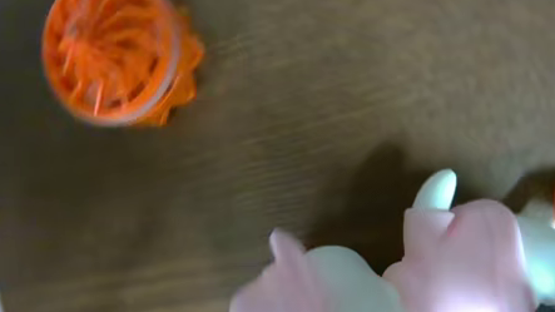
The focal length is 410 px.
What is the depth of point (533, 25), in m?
0.134
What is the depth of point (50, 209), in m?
0.176
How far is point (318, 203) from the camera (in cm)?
15.3
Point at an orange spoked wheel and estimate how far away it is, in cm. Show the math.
Pixel: (120, 45)
Endpoints: (43, 51), (202, 51)
Size in pixels = 202 - 43 = 159 px
Real size ~ 5.5 cm
Depth = focal length * real size / size in pixels = 410 * 5.5 / 159 = 14.2 cm
